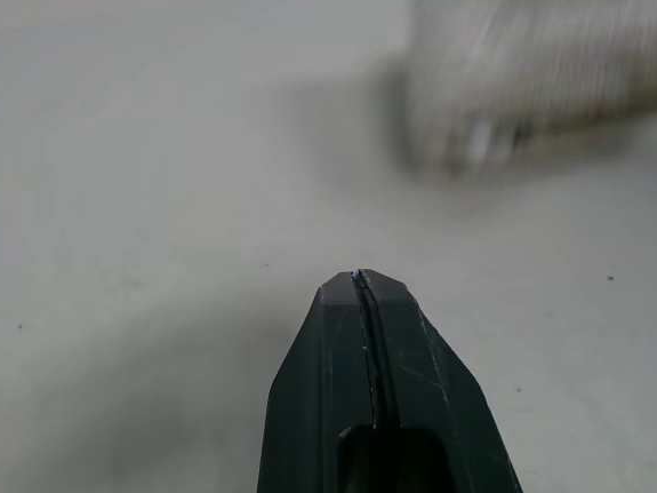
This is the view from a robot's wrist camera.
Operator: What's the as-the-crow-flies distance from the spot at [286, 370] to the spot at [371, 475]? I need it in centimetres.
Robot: 1.9 centimetres.
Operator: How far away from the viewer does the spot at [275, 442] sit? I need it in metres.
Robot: 0.059 metres.
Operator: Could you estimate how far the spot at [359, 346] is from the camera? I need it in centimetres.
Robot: 6.9 centimetres.
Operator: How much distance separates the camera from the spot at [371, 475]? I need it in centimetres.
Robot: 6.2 centimetres.
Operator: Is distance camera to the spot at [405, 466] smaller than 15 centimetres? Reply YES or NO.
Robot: YES.
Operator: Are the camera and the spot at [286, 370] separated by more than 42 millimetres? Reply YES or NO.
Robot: YES.
